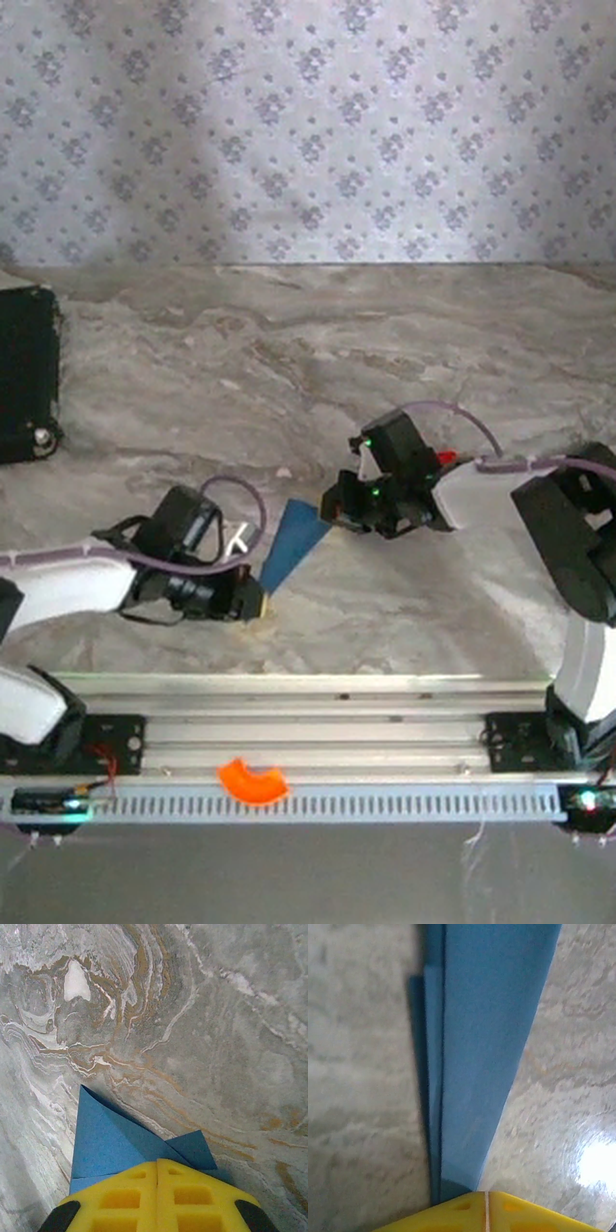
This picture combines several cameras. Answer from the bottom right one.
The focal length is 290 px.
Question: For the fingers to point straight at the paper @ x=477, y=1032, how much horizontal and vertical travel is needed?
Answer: 0.002 m left, 0.054 m up

